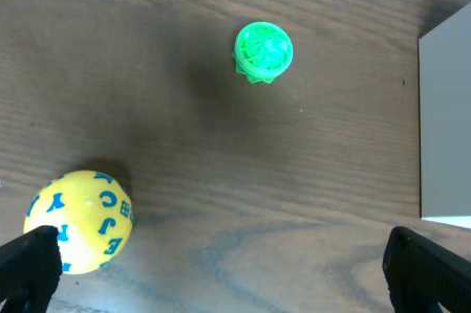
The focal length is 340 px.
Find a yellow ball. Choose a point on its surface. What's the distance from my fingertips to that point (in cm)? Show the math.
Where the fingertips would meet: pixel (213, 245), depth ≈ 9.5 cm
Yellow ball: pixel (81, 204), depth ≈ 20.1 cm
Forward = object depth − fingertip depth = 20.1 − 9.5 = 10.6 cm
Right of the fingertips ≈ -8.0 cm
Down from the fingertips ≈ 1.4 cm
Total distance = √(forward² + right² + down²) = √(10.6² + (-8.0)² + 1.4²) = 13.4 cm
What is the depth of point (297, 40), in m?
0.331
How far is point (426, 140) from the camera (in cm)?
31.2
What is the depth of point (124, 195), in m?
0.226
